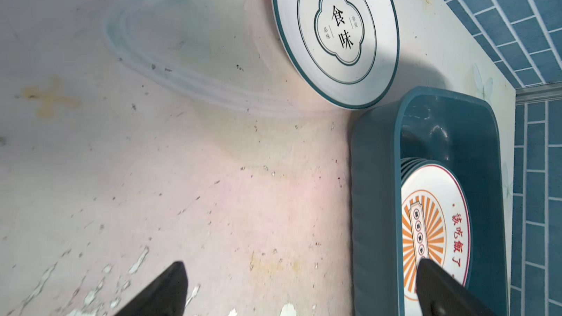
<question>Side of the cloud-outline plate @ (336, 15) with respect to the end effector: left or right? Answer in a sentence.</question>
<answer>Relative to the end effector, the cloud-outline plate @ (336, 15) falls on the right.</answer>
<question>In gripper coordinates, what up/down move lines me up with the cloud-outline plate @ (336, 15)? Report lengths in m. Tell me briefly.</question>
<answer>It's 0.083m up in the gripper's frame.</answer>
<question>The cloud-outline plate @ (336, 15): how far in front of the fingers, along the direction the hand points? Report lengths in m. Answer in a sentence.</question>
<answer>The approach depth from the fingertips to the cloud-outline plate @ (336, 15) is about 0.225m.</answer>
